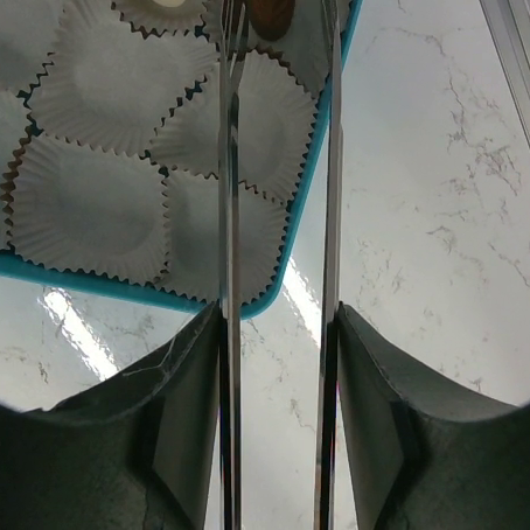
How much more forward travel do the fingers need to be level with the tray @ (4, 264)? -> approximately 4.1 cm
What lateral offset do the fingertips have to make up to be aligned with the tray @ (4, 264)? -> 11.7 cm left
